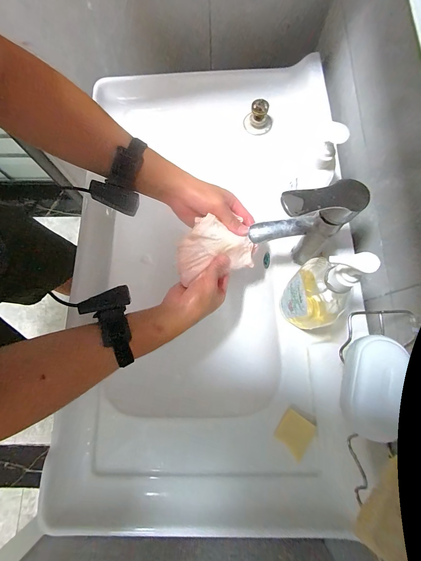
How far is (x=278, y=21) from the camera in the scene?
524 millimetres

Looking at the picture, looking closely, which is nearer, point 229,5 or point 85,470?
point 85,470

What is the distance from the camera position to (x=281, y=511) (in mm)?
352

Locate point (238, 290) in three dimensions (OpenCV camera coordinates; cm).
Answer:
(6.3, 2.2, 57.4)

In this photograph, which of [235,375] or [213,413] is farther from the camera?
[235,375]

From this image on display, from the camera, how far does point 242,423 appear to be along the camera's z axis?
1.315 feet

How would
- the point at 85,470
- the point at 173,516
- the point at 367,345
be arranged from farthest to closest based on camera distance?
the point at 85,470 → the point at 173,516 → the point at 367,345

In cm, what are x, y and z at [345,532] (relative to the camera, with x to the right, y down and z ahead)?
(17.3, 32.2, 33.2)

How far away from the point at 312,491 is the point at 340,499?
36 millimetres

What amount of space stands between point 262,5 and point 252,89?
0.456ft

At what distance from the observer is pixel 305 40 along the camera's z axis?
541 millimetres

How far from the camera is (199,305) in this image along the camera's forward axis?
0.387 m

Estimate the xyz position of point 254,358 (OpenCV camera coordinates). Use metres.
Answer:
(0.080, 0.140, 0.470)

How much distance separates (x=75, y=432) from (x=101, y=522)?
0.404 ft

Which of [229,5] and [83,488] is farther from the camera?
[229,5]

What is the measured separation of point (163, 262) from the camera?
57.0cm

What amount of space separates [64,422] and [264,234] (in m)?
0.420

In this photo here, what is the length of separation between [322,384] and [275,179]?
0.437 m

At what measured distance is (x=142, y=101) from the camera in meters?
0.571

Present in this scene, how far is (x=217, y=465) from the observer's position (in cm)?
38.7

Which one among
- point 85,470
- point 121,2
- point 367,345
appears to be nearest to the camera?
point 367,345

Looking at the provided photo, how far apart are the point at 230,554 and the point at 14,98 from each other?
82.9 centimetres

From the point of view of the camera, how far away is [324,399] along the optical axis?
1.292ft
